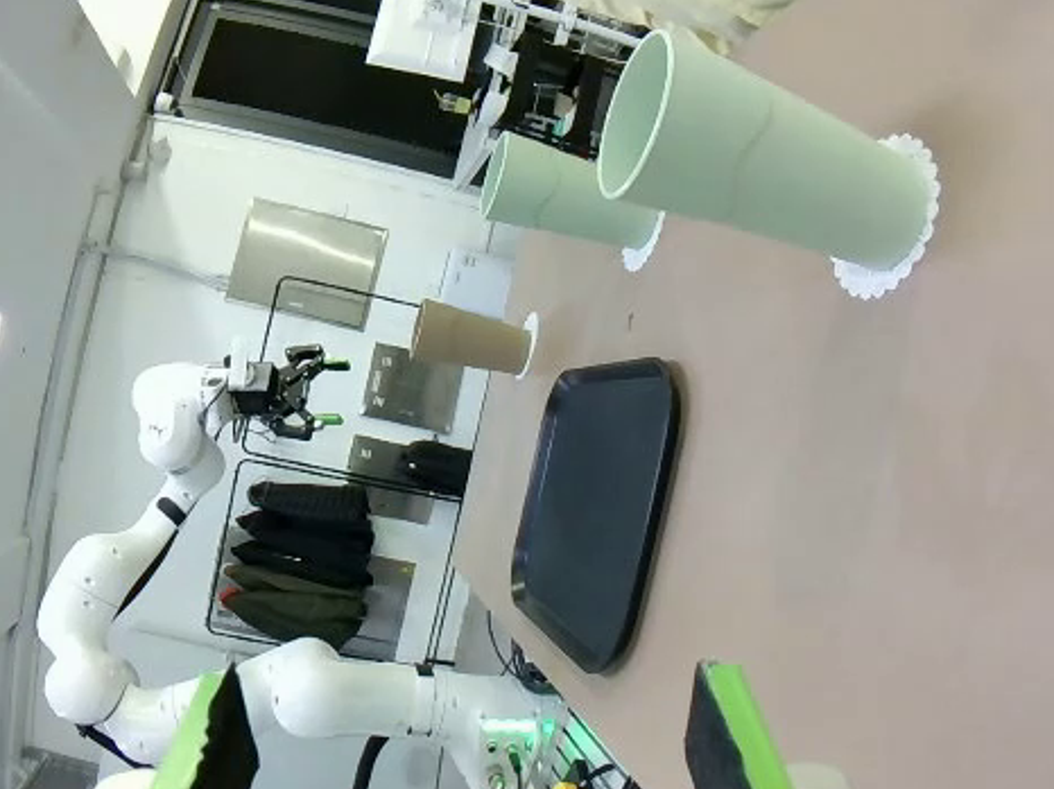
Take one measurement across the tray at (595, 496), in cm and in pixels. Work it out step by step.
Actual span ≈ 26.7 cm
Edges: (561, 650), (626, 361)
Span in pixels = √((626 - 561)² + (650 - 361)²) = 296 px
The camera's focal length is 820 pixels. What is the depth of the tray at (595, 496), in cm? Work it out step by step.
Depth = focal length · actual span / span in pixels = 820 · 26.7 / 296 = 74.0 cm
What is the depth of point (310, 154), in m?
4.385
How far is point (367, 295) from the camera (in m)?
4.493
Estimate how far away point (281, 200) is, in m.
4.380
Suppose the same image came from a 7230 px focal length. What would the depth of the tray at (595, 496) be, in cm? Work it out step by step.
Depth = focal length · actual span / span in pixels = 7230 · 26.7 / 296 = 652.2 cm
